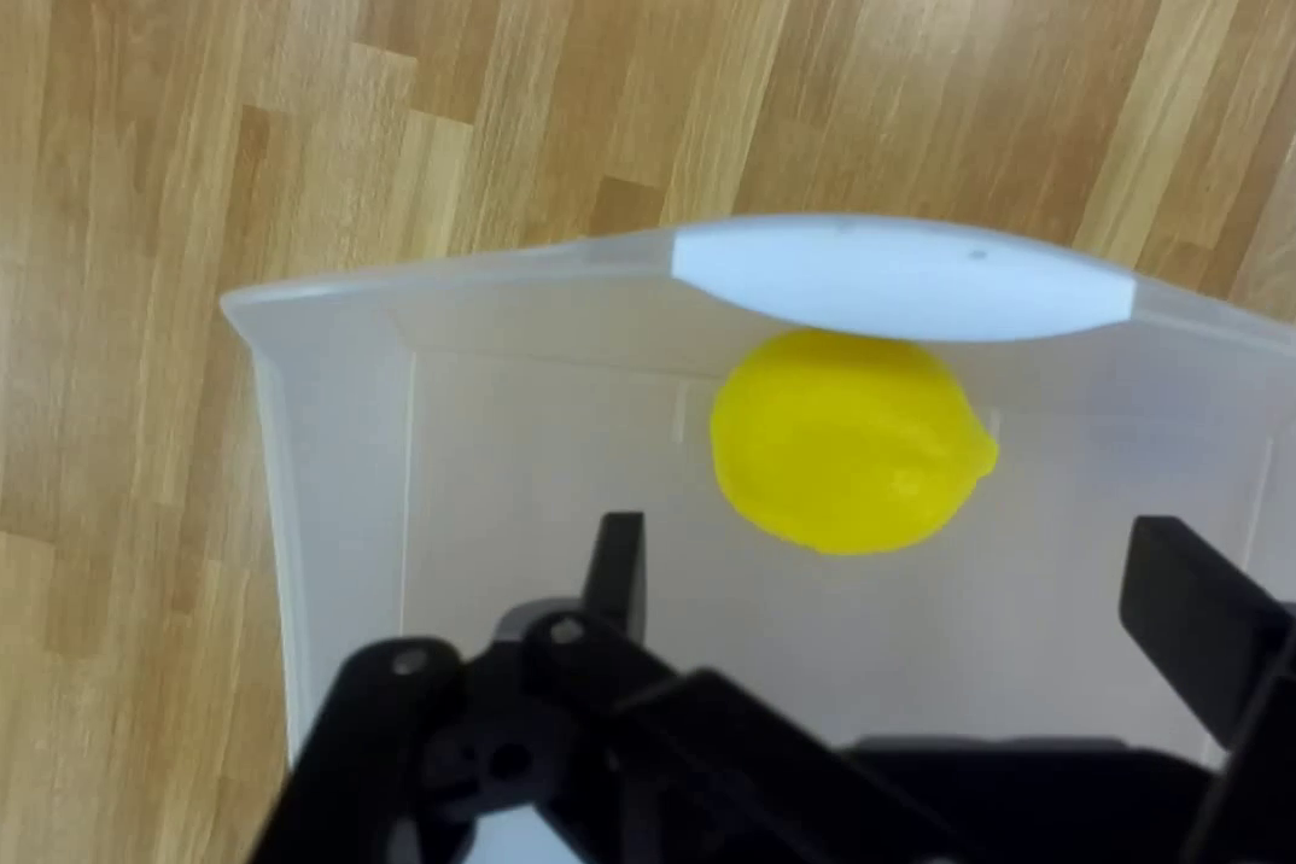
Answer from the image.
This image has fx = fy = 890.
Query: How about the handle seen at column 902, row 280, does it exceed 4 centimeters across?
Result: No
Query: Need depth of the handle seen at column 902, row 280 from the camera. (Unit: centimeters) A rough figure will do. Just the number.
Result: 15
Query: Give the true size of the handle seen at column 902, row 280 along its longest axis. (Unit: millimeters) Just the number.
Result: 81
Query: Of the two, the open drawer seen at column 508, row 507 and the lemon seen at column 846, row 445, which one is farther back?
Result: open drawer
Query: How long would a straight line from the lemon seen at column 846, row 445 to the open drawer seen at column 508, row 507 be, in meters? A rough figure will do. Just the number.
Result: 0.10
